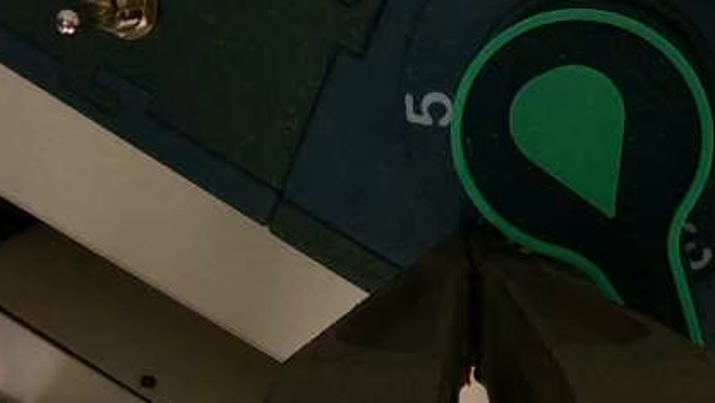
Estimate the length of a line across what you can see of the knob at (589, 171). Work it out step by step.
Real size: about 4.0 cm
Opposite edges: (453, 163), (708, 179)
Apparent size = sqrt((708 - 453)^2 + (179 - 163)^2) = 256 px
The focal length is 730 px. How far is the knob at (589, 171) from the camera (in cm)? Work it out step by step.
Depth = focal length * real size / apparent size = 730 * 4.0 / 256 = 11.4 cm
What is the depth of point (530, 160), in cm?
11.9
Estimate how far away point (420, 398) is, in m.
0.077
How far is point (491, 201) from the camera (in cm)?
12.3
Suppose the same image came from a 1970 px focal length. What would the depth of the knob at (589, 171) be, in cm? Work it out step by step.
Depth = focal length * real size / apparent size = 1970 * 4.0 / 256 = 30.8 cm
